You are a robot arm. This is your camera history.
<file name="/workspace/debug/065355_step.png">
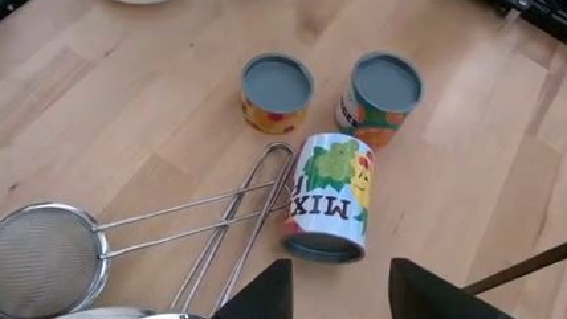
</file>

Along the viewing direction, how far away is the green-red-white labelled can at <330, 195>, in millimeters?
307

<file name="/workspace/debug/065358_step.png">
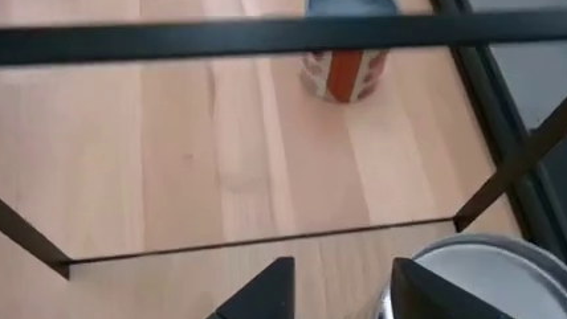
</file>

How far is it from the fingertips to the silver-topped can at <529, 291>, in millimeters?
56

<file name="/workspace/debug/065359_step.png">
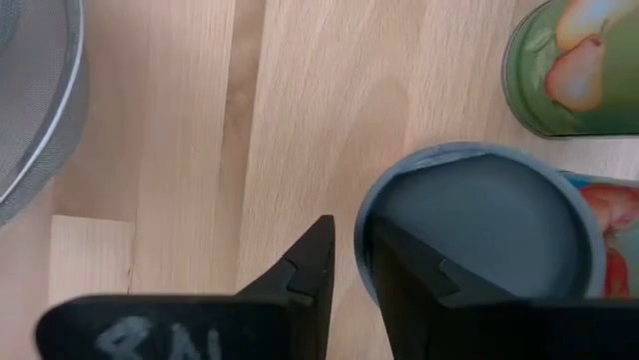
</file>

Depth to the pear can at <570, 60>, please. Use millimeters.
117

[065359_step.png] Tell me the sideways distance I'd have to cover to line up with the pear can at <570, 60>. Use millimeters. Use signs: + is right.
82

